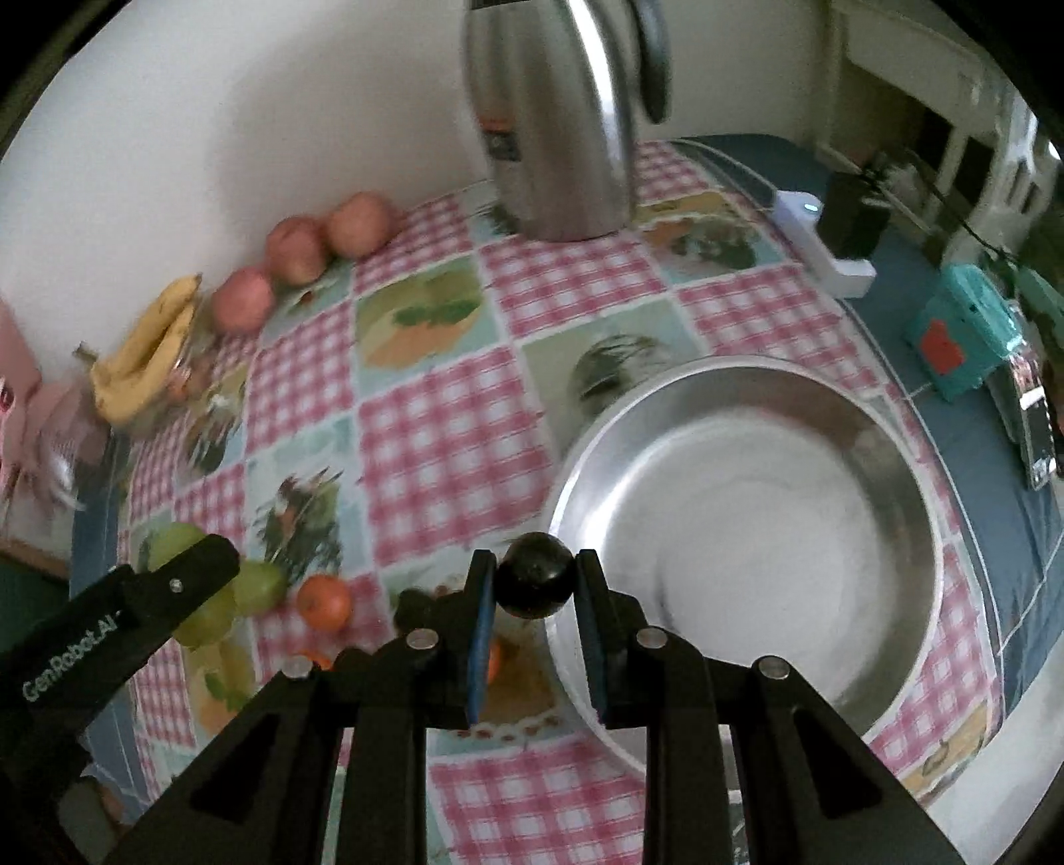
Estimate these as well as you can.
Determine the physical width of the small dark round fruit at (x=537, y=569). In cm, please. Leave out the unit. 2.2
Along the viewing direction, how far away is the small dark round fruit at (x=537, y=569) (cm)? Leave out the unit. 11.0
